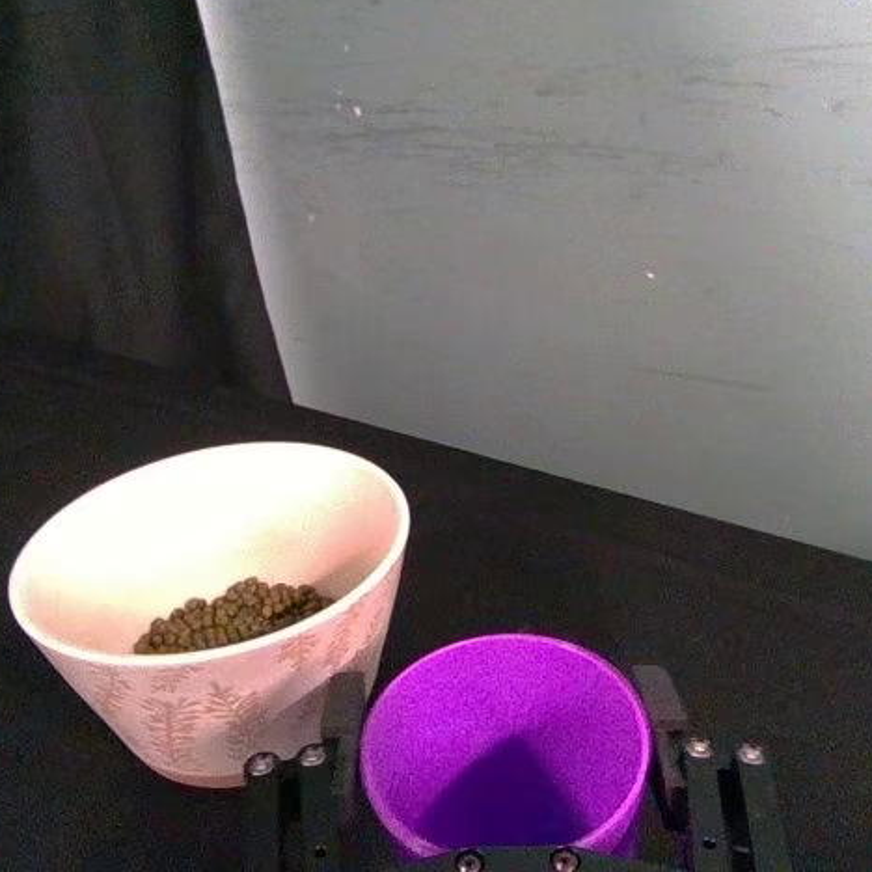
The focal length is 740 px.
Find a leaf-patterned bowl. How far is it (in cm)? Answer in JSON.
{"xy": [185, 526], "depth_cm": 30.6}
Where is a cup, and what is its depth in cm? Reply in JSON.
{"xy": [509, 740], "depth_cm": 16.4}
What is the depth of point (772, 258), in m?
0.59
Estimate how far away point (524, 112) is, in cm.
65.9
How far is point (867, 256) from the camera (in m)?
0.55
